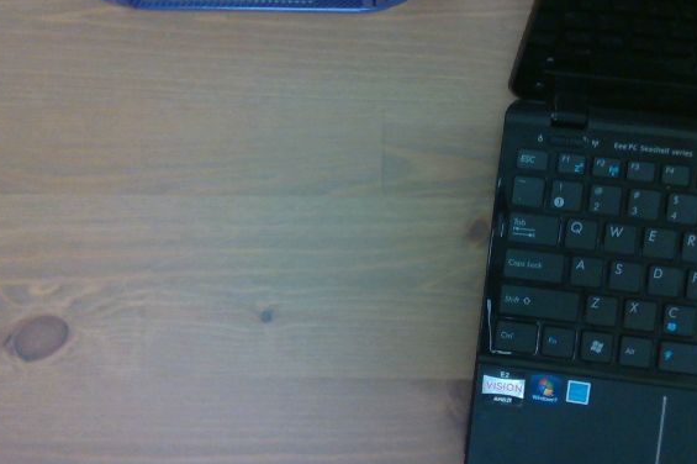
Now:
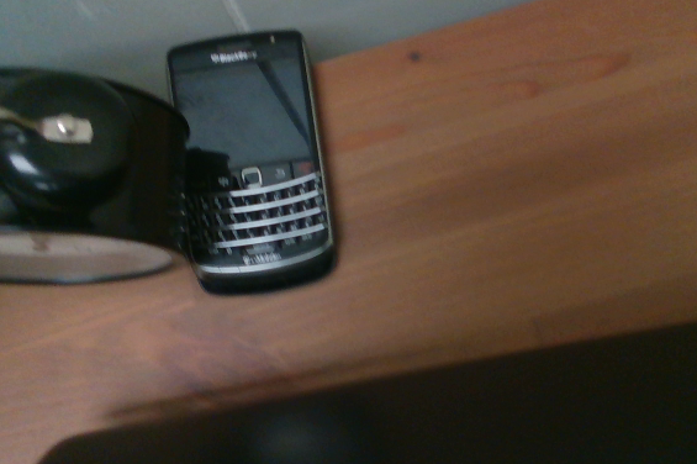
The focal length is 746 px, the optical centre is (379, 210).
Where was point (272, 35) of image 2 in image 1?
out of view
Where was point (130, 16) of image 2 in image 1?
out of view
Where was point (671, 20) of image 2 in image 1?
out of view
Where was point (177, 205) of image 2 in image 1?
out of view
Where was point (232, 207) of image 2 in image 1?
out of view
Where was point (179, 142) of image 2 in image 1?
out of view
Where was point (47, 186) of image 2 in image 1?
out of view
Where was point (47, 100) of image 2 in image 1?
out of view
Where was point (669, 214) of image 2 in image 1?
out of view
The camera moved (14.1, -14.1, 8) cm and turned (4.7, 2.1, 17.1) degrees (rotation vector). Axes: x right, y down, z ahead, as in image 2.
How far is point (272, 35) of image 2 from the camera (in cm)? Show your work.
Match in image 1: out of view, so can't triangulate
Depth: about 29.7 cm
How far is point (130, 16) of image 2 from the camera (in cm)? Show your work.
Match in image 1: out of view, so can't triangulate
Depth: about 28.4 cm
